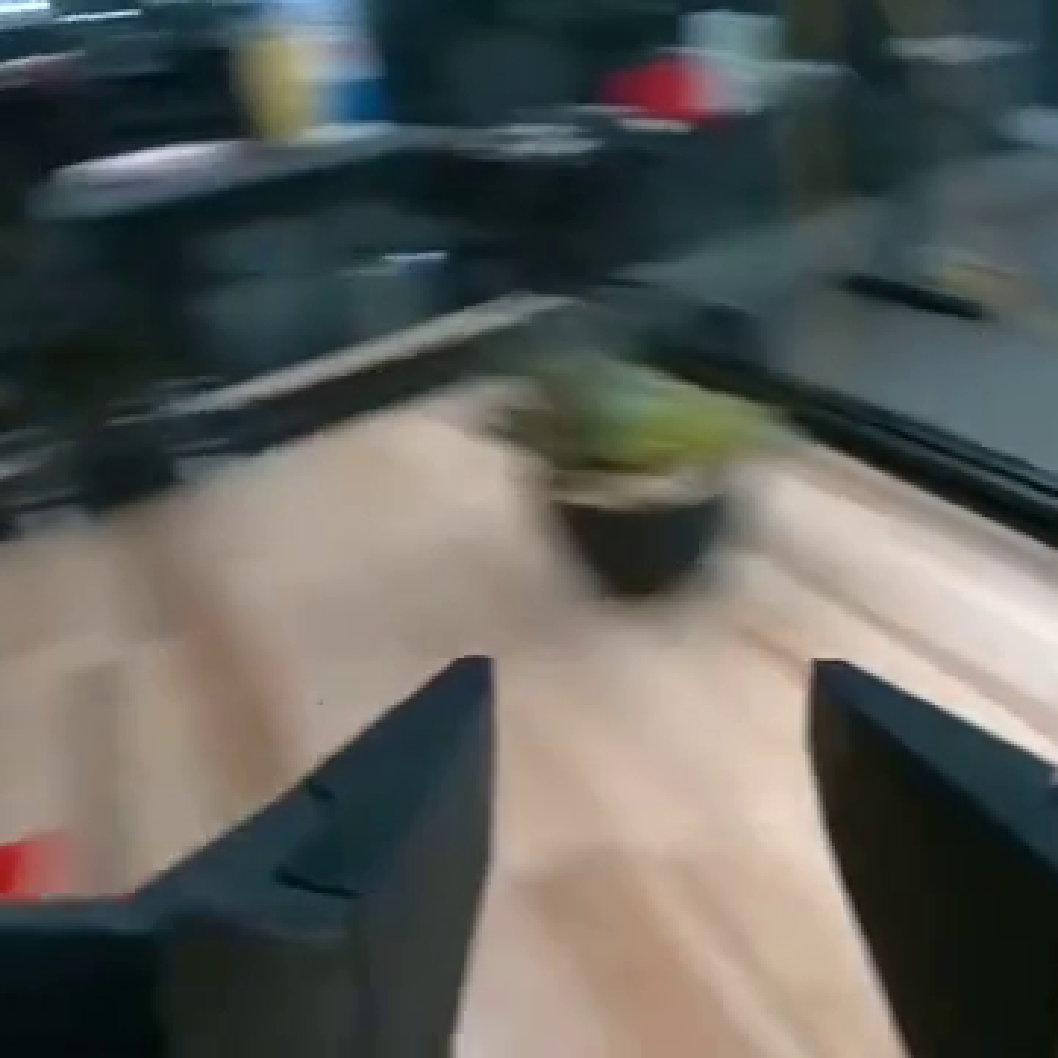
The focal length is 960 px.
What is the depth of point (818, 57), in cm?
291.3
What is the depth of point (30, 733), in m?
0.430
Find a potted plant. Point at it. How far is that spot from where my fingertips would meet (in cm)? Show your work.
Where the fingertips would meet: at (669, 691), depth: about 10.9 cm
Potted plant: at (639, 439), depth: about 41.5 cm
Forward = object depth - fingertip depth = 41.5 - 10.9 = 30.6 cm
Right of the fingertips: about 1.7 cm
Down from the fingertips: about -5.7 cm
Distance = sqrt(forward^2 + right^2 + down^2) = sqrt(30.6^2 + 1.7^2 + (-5.7)^2) = 31.2 cm
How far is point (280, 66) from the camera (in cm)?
113.3
